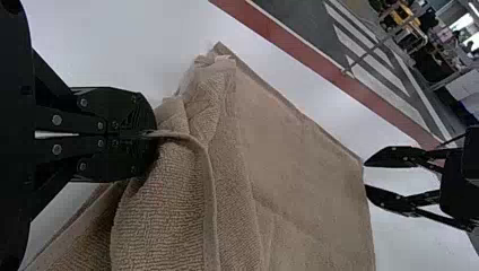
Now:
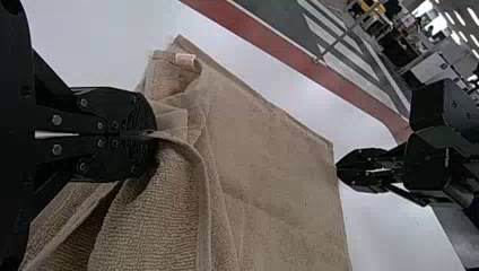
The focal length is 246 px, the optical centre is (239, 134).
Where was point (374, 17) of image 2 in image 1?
[407, 30]
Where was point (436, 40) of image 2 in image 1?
[476, 56]
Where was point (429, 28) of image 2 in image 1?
[469, 44]
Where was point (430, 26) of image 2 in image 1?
[470, 41]
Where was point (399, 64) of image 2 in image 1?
[432, 80]
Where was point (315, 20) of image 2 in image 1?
[345, 32]
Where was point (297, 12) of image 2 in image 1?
[327, 23]
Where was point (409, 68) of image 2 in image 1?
[443, 84]
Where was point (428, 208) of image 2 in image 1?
[464, 235]
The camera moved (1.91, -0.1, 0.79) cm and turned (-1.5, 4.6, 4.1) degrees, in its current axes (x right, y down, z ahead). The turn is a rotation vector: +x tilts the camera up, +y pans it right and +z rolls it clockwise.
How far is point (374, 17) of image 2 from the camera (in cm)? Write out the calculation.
Match in image 1: (407, 30)
Lens distortion: small
With the camera's turn undone = (407, 30) rotated by (1.5, -4.6, -4.1) degrees = (374, 17)
Shift in x = 374 - 374 = 0 px, too small to triangulate
Depth by eye ≈ 675.4 cm
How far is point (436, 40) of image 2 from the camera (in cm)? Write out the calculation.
Match in image 1: (476, 56)
Lens distortion: small
With the camera's turn undone = (476, 56) rotated by (1.5, -4.6, -4.1) degrees = (437, 39)
Shift in x = 437 - 436 = 1 px, too small to triangulate
Depth by eye ≈ 591.0 cm
